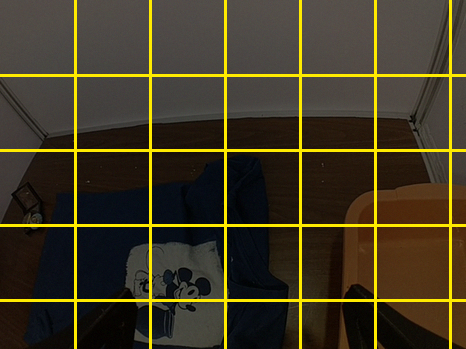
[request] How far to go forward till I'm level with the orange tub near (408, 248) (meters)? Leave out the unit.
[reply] 0.174
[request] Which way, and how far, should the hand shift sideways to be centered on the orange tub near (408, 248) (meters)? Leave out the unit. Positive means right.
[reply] 0.265
